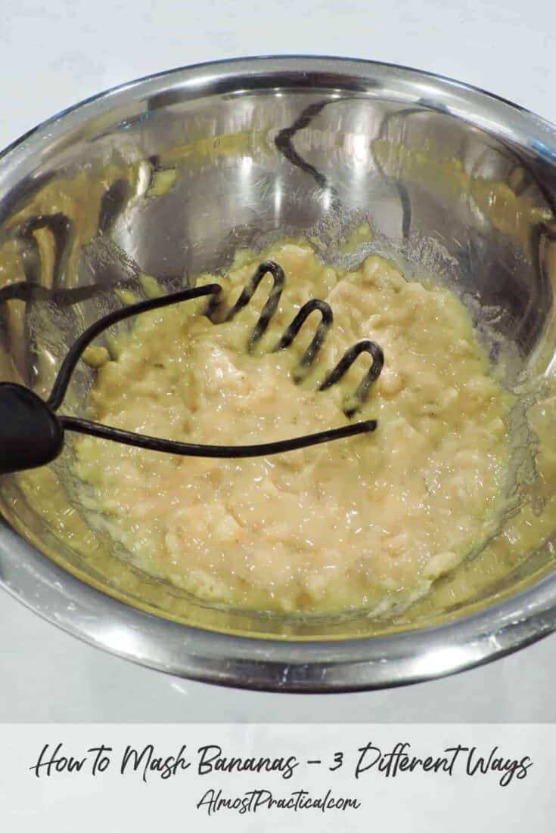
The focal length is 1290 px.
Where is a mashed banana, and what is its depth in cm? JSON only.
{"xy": [311, 490], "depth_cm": 45.4}
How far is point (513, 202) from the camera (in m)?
0.495
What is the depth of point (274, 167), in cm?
52.1
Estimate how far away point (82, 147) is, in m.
0.482
